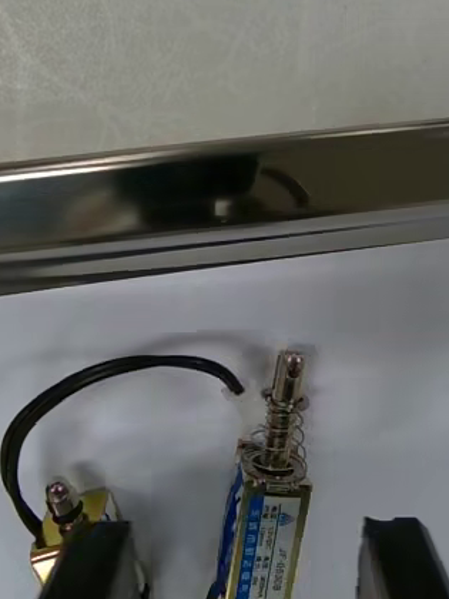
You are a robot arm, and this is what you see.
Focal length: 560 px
Query: I'd like the distance from the camera to the surface at (339,303). Measure in millimeters.
Result: 114 mm
Query: please estimate depth for the surface at (69,342)
Measure in millimeters.
Result: 112 mm
Query: Distance between the surface at (69,342) and the surface at (157,535) please
Measure in millimeters.
Result: 48 mm
